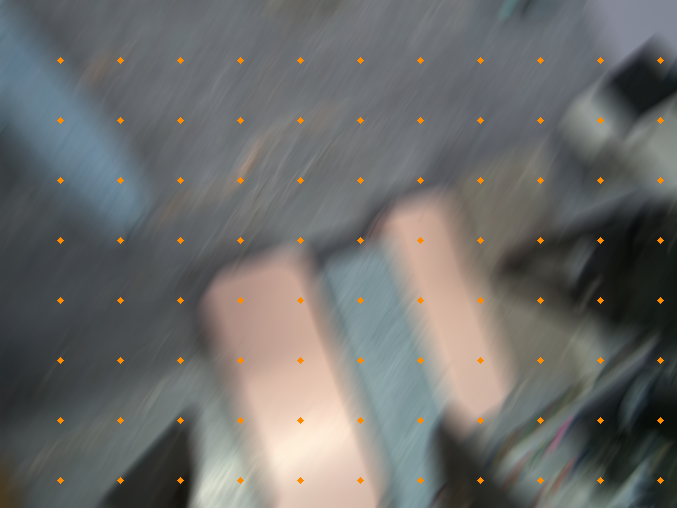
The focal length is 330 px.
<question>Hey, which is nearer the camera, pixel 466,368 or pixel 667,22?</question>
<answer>That would be pixel 466,368.</answer>
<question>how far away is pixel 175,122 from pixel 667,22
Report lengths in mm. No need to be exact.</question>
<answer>Roughly 665 mm in a straight line.</answer>
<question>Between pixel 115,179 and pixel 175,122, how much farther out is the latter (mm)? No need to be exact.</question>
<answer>Looks like 73 mm.</answer>
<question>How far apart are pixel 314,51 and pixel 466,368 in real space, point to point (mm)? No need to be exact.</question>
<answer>Looks like 275 mm.</answer>
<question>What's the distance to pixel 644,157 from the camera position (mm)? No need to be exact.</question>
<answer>192 mm, roughly.</answer>
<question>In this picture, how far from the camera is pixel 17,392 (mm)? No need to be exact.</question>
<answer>Close to 159 mm.</answer>
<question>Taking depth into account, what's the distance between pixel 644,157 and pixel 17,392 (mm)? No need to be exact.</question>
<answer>Best guess: 354 mm.</answer>
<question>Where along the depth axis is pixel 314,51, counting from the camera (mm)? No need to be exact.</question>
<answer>Roughly 286 mm from the viewpoint.</answer>
